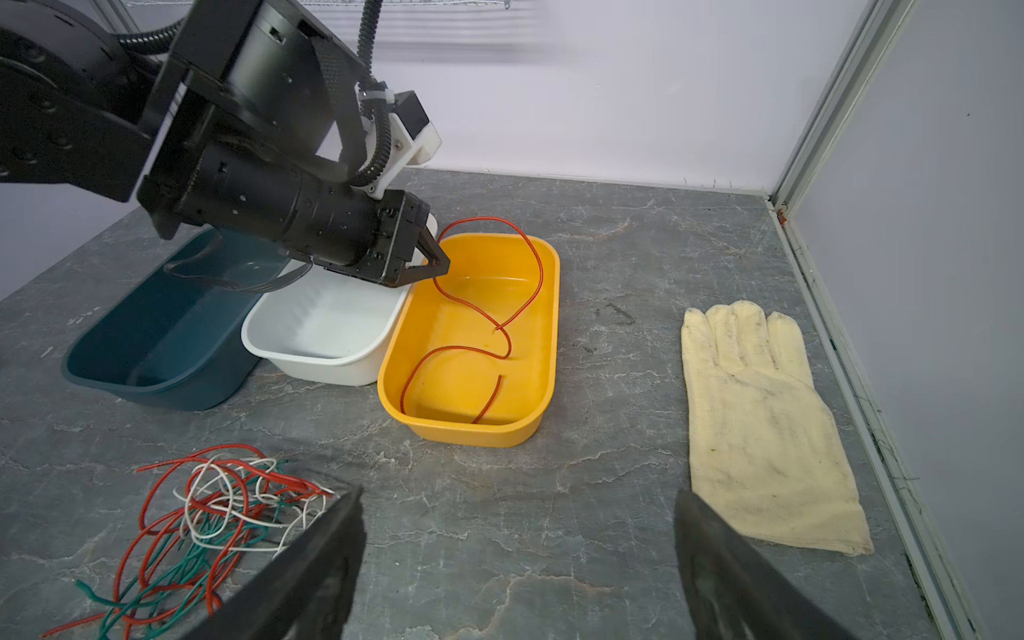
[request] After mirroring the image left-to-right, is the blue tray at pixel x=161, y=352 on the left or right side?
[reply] right
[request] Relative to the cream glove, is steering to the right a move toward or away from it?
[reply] toward
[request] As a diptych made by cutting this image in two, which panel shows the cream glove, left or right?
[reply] right
